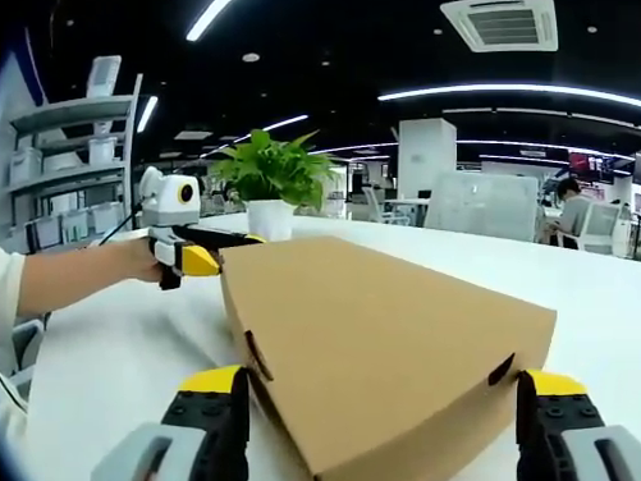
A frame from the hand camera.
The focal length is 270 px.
From the lens, pixel (291, 406) is about 7.4 centimeters away.
The 3D distance between pixel (291, 406) and pixel (401, 264) comes to 17.0 centimeters.
The distance separating pixel (499, 316) and pixel (181, 301) is roughly 43.2 centimeters.
